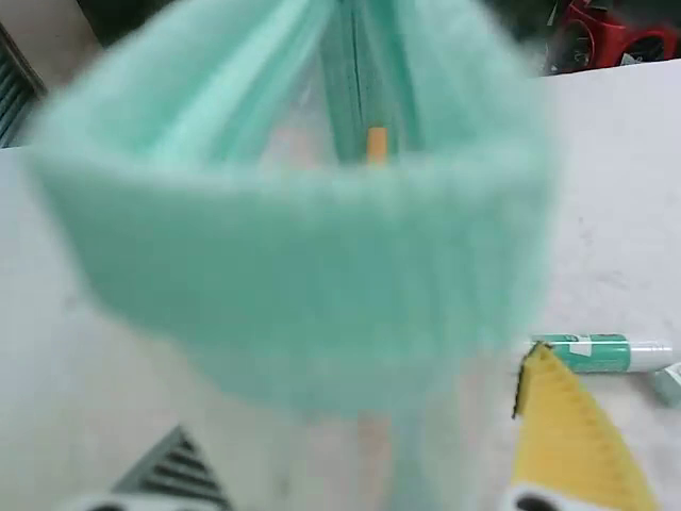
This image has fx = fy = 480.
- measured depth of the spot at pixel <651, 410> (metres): 0.24
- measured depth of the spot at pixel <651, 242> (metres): 0.32
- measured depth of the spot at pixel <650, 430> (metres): 0.23
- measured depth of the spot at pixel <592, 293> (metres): 0.29
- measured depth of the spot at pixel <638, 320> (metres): 0.27
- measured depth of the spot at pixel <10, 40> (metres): 0.78
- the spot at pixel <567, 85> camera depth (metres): 0.48
